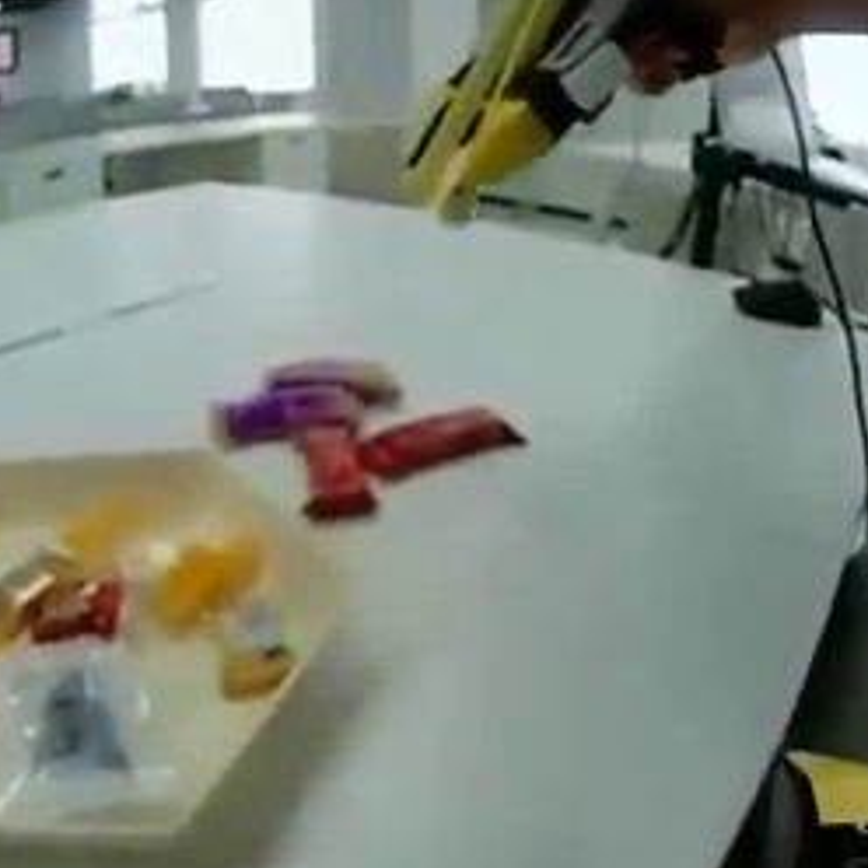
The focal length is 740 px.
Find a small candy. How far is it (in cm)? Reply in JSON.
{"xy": [264, 418], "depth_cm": 41.2}
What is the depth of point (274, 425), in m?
0.41
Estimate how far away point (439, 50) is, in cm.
370.8
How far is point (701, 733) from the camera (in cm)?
21.7
